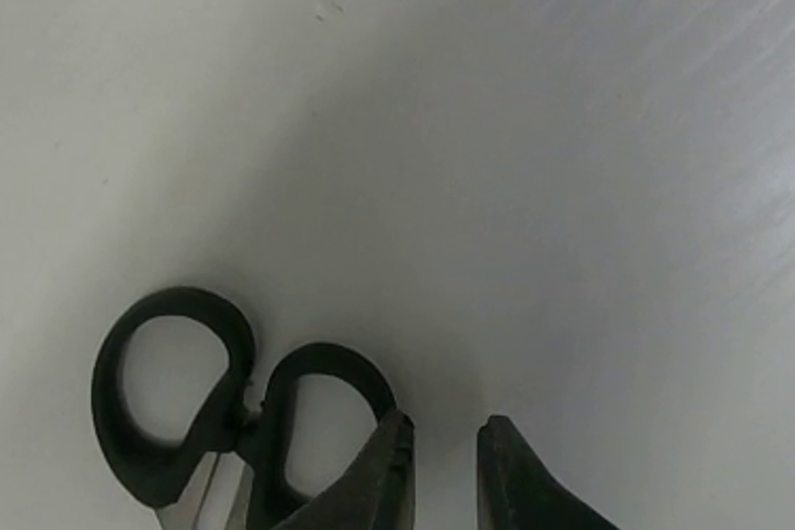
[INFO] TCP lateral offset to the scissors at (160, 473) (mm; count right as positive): -57
